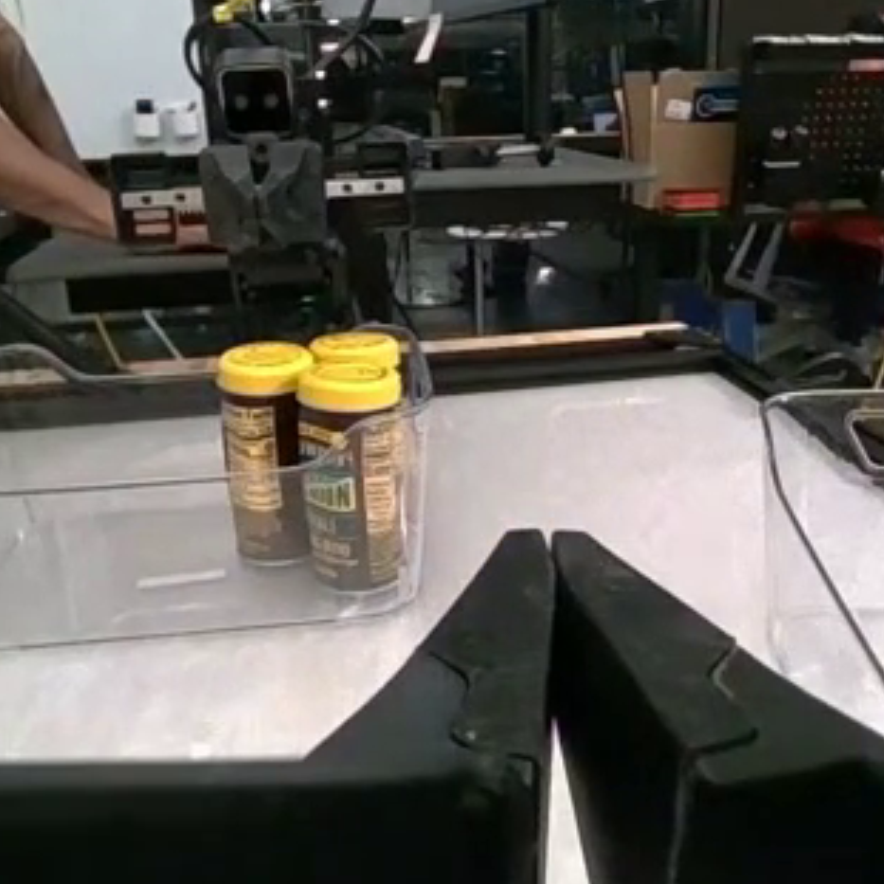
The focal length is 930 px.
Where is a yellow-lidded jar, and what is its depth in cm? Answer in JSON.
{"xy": [265, 368], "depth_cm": 46.0}
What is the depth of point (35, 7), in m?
2.800
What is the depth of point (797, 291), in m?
2.669
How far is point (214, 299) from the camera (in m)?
1.088
